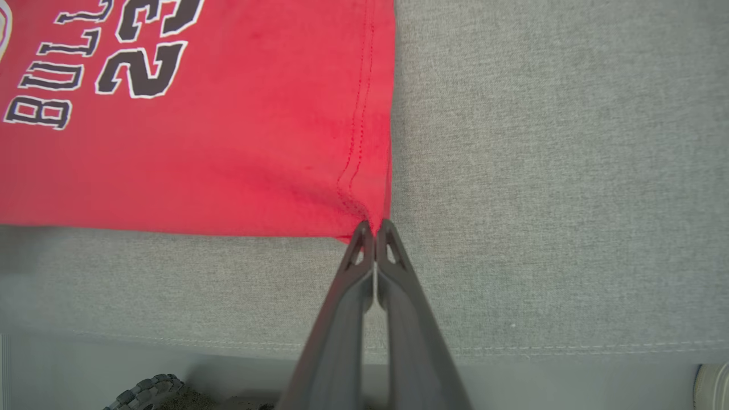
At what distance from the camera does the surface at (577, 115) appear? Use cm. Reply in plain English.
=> From the viewpoint of this photo, the surface at (577, 115) is 14.6 centimeters away.
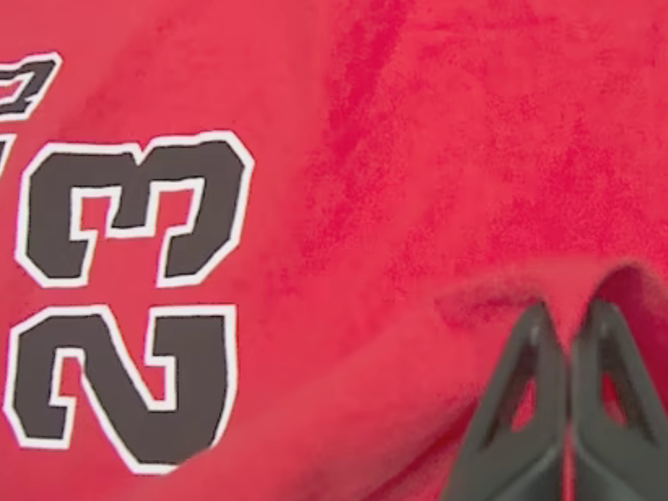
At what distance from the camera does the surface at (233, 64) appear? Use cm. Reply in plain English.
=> From the viewpoint of this photo, the surface at (233, 64) is 24.0 centimeters away.
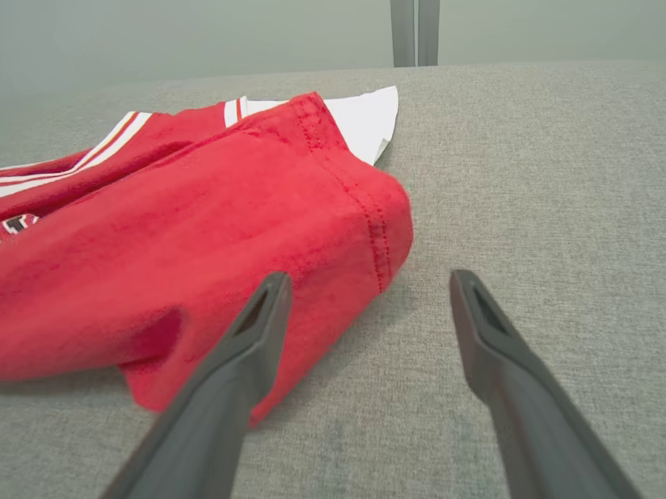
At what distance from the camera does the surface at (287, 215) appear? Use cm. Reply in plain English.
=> From the viewpoint of this photo, the surface at (287, 215) is 17.3 centimeters away.
